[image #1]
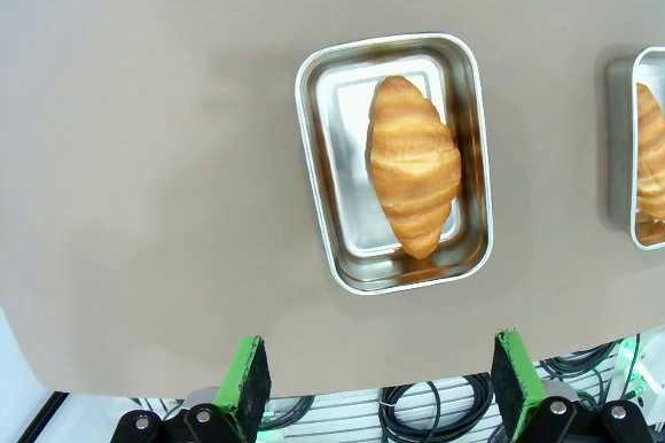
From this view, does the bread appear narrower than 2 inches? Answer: no
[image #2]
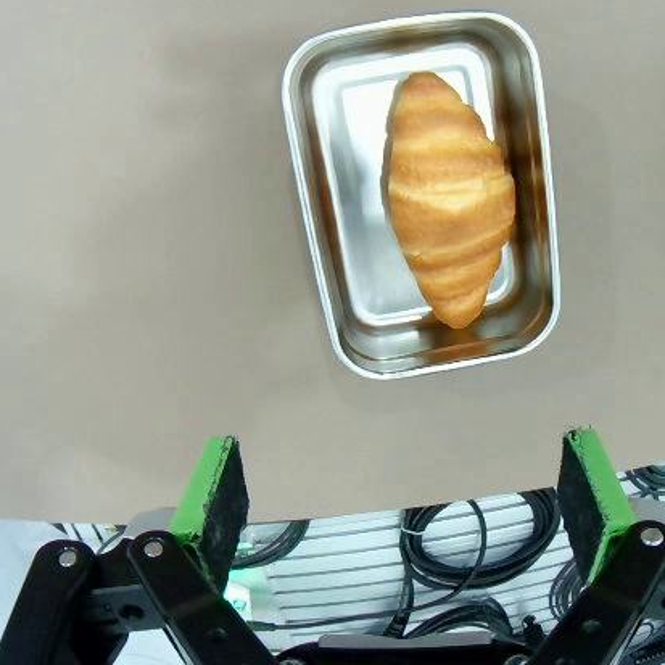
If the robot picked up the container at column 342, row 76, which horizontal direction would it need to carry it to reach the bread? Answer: right
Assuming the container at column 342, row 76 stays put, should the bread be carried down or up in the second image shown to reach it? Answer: up
